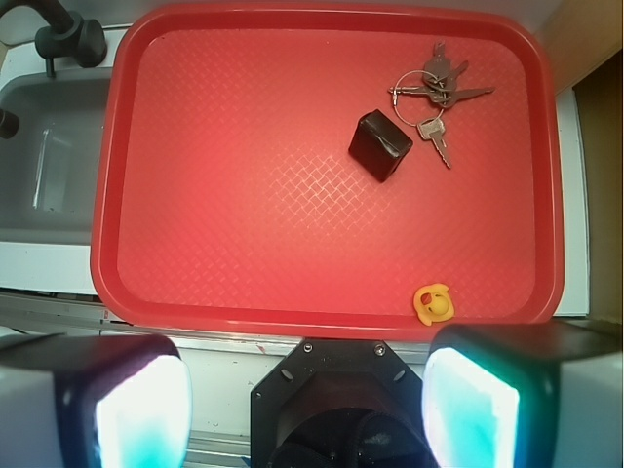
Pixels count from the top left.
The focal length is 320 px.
Question: If the camera panned right, would the yellow duck's distance from the centre of the view grow?
Answer: no

Question: If the photo were rotated a quarter turn clockwise, would the yellow duck end up nearer the top or bottom?
Answer: bottom

